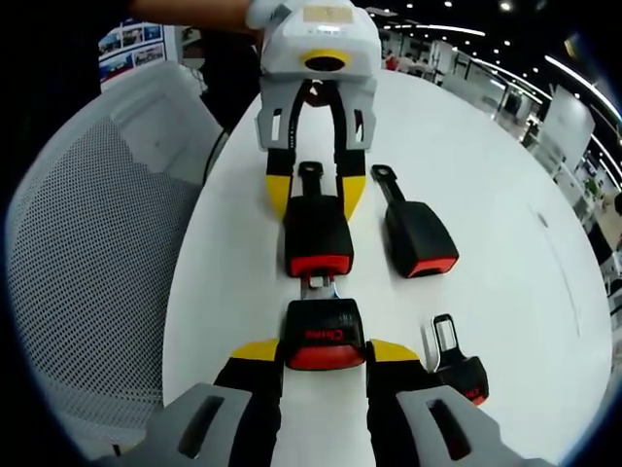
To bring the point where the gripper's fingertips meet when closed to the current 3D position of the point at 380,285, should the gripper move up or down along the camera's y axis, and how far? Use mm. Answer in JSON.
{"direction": "up", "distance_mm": 24}

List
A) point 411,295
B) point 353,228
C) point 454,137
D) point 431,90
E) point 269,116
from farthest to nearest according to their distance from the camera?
point 431,90, point 454,137, point 353,228, point 411,295, point 269,116

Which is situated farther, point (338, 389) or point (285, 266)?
point (285, 266)

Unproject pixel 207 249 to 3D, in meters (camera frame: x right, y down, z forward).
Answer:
(-0.106, 0.008, 0.180)

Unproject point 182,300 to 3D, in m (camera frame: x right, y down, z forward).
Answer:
(-0.120, 0.052, 0.150)

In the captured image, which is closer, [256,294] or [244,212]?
[256,294]

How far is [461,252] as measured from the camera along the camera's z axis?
0.187 meters

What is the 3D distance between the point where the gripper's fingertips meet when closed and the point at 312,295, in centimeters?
3.8

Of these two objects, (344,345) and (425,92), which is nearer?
(344,345)

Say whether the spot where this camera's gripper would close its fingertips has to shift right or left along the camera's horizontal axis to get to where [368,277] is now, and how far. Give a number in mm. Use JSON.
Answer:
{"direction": "right", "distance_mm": 40}

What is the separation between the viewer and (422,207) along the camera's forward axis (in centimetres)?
18.3

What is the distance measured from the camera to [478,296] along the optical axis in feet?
0.518

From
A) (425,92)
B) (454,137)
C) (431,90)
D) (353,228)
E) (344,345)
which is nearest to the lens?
(344,345)

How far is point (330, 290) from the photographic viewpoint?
0.158 metres

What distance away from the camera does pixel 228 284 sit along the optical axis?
162mm

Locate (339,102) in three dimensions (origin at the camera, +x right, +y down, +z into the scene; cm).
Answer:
(1.9, -11.6, 14.4)

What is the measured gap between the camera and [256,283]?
164mm

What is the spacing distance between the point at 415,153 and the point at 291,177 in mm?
246

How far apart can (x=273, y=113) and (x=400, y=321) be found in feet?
0.639

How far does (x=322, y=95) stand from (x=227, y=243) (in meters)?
0.167

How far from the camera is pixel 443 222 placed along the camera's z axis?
0.692 ft

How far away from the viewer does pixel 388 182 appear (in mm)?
229

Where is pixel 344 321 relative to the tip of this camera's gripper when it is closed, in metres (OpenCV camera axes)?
(0.013, -0.013, -0.007)

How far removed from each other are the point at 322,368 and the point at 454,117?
0.788 meters

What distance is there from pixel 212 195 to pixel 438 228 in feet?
0.817

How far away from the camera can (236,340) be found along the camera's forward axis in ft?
0.447

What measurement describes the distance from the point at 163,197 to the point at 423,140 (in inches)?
17.52
